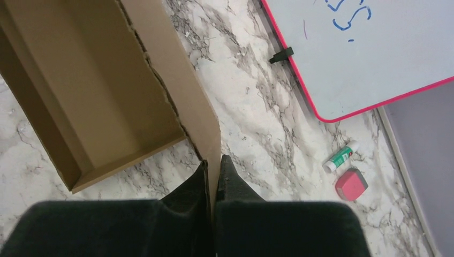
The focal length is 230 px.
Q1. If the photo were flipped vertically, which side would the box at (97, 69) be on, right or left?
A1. Left

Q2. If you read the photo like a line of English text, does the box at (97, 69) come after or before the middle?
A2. Before

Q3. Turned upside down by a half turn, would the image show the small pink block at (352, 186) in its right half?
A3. No

